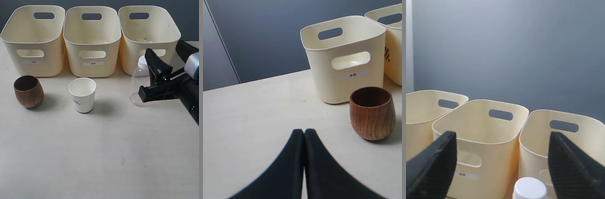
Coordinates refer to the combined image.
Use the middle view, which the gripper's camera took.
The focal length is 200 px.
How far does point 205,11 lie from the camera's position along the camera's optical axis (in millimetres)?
928

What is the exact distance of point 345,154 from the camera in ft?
1.23

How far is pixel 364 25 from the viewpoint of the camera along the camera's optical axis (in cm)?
57.2

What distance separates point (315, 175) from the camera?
7.3 cm

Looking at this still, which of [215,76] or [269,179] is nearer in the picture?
[269,179]

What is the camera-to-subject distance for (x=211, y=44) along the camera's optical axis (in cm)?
100.1

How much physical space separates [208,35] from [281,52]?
363mm

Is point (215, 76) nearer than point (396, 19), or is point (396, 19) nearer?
point (396, 19)

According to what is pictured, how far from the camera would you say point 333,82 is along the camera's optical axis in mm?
472

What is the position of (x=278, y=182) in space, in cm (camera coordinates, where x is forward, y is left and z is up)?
(6.8, 0.8, -2.7)

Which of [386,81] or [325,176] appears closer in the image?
[325,176]

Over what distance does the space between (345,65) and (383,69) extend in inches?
6.10

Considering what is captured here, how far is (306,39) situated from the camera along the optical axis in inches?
23.17

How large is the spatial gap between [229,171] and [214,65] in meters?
0.79

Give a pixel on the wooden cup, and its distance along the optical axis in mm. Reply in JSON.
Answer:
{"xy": [373, 112], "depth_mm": 339}

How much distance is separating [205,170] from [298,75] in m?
0.42

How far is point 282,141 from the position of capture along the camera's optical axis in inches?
17.36

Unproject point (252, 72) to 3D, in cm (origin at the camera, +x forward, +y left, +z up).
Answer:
(108.6, 26.7, 14.3)
